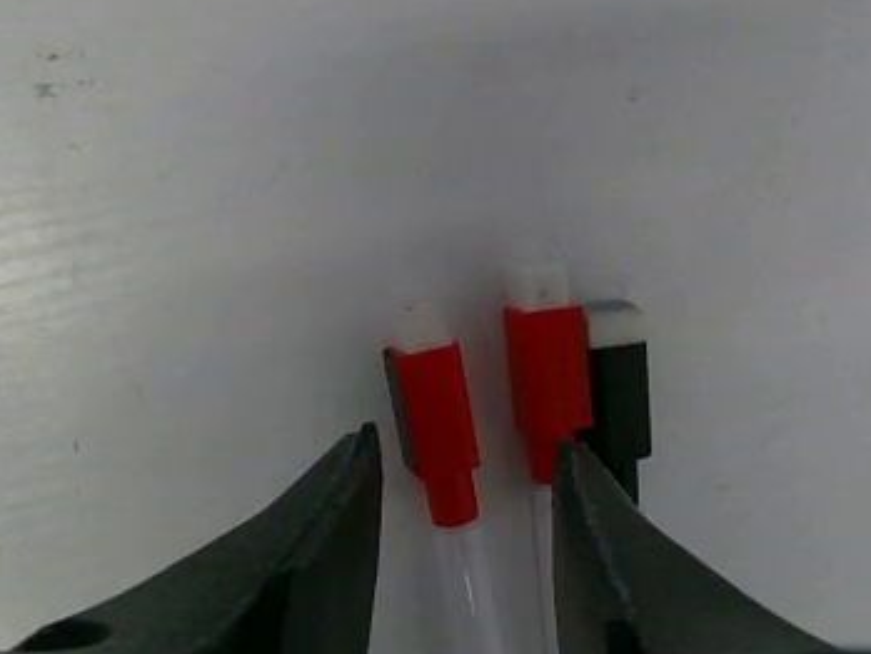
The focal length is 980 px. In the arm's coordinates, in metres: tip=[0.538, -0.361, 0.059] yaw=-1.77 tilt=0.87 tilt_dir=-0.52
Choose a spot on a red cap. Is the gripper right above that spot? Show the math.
Red cap: at (547, 338)
Spot straight below the gripper: (425, 434)
Error right in the picture ≈ 0.023 m
Error up in the picture ≈ 0.017 m
Picture right, in the arm's axes = (cos(yaw), sin(yaw)) = (cos(-1.77), sin(-1.77)) = (-0.198, -0.980)
Picture up, in the arm's axes = (-sin(yaw), cos(yaw)) = (0.980, -0.198)
Move = error right × picture right + error up × picture up = 0.023 × (-0.198, -0.980) + 0.017 × (0.980, -0.198) = (0.012, -0.026) m
New position = tip + move = (0.538, -0.361) + (0.012, -0.026) = (0.550, -0.387) m
Length of the move = √(0.012² + (-0.026)²) = 0.029 m
Lined up (within 0.02 m)? 0.029 ≥ 0.02, so no
